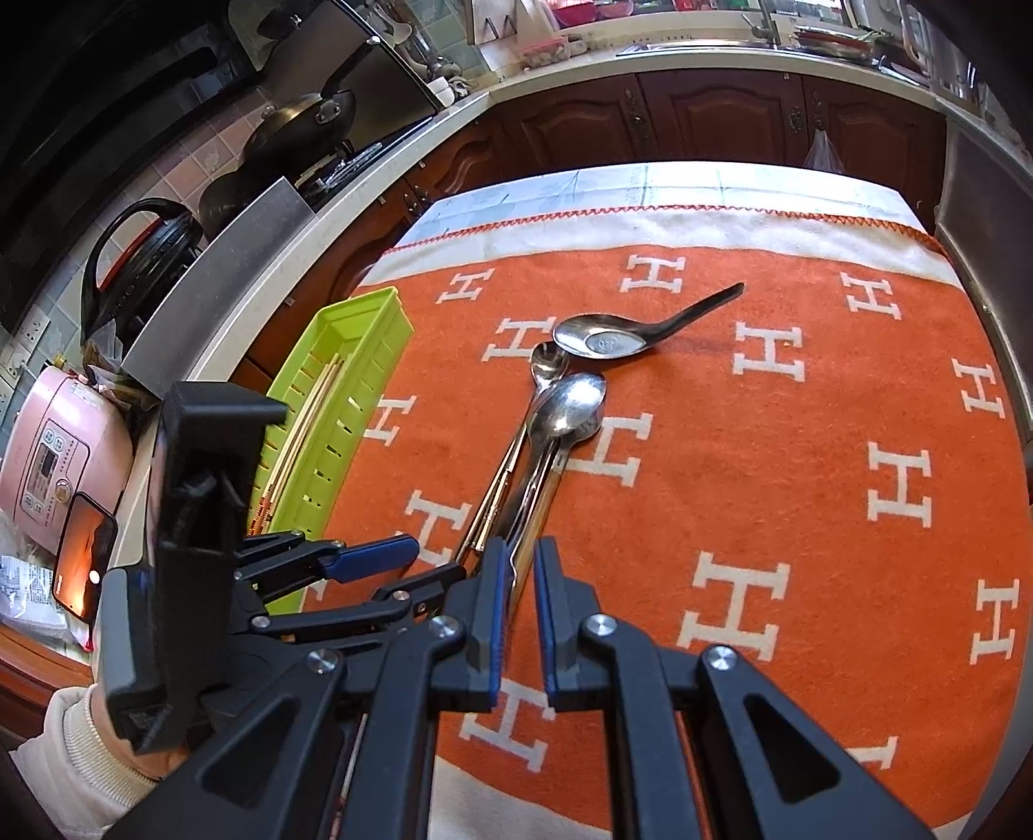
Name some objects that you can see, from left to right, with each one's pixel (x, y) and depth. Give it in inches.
green plastic basket: [371, 331]; 11.3 in
metal spoon: [549, 363]; 9.8 in
metal spoon: [569, 413]; 8.7 in
metal spoon: [597, 336]; 9.5 in

